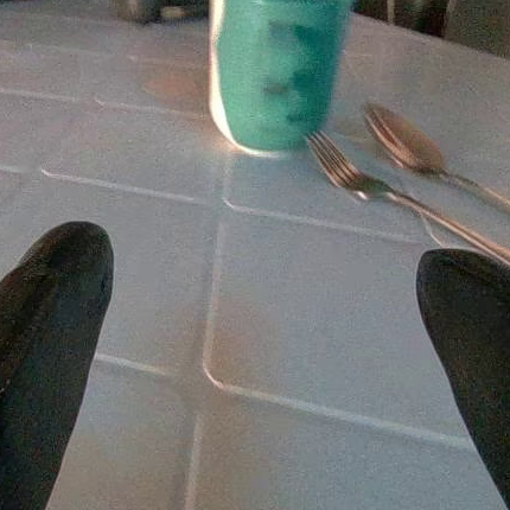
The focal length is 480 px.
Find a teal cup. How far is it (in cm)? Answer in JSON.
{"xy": [276, 30], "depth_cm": 24.5}
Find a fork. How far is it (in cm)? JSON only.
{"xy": [345, 177], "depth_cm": 28.2}
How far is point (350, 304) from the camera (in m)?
0.204
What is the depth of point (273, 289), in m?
0.209
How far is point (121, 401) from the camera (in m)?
0.163
